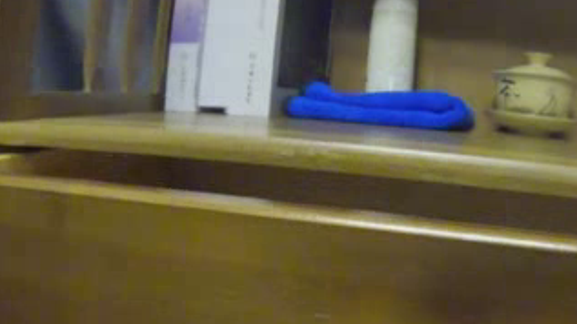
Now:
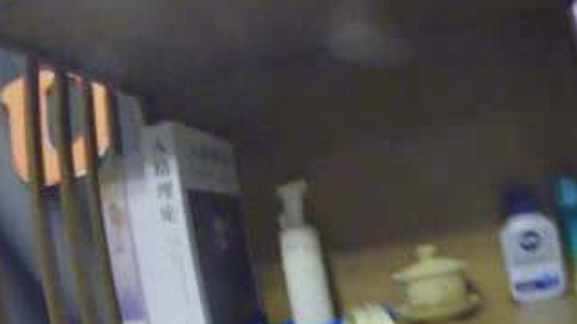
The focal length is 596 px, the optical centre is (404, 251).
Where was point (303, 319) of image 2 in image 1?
[379, 85]
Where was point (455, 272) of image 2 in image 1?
[566, 82]
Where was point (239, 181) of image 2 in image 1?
out of view
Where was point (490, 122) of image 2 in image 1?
out of view
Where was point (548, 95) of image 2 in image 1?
out of view
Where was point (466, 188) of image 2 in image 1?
out of view
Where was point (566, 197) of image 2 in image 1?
out of view
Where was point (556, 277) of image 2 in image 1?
out of view
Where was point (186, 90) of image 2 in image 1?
out of view
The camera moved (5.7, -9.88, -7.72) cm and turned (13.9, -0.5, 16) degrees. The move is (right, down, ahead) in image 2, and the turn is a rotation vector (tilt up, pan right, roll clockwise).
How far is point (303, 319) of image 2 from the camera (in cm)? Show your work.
Match in image 1: (379, 85)
Lens distortion: too large to triangulate
Depth by eye ≈ 62.0 cm
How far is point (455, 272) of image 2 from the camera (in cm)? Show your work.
Match in image 1: (566, 82)
Lens distortion: too large to triangulate
Depth by eye ≈ 59.2 cm
